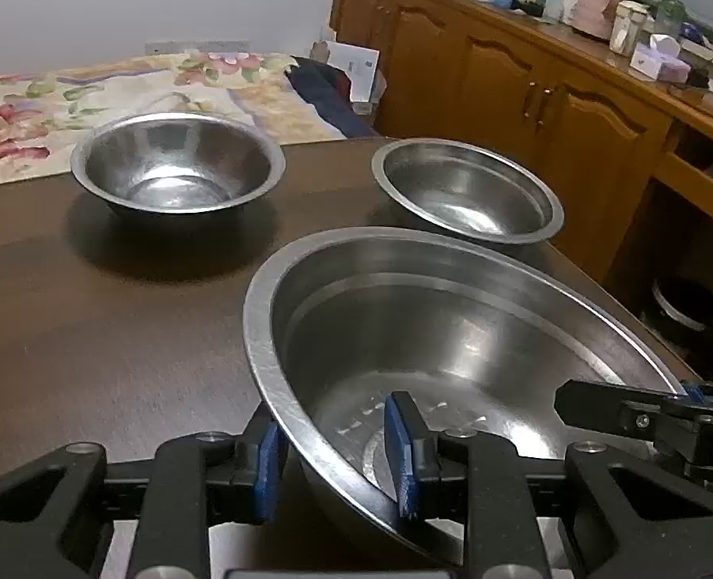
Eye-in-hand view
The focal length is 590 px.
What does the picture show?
A black gripper with blue pads is at the rim of a big metal bowl on a dark table, with two smaller metal bowls behind it.
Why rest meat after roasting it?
Resting lets the juices settle so the meat stays moist when cut.
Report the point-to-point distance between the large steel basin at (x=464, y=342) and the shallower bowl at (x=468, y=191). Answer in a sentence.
distance from the large steel basin at (x=464, y=342) to the shallower bowl at (x=468, y=191) is roughly 21.1 cm
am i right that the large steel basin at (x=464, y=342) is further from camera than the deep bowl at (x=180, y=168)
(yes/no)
no
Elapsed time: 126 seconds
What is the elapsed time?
126 seconds
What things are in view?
Metal bowls, gripper, table, floral cloth, wooden cabinets, tissue box
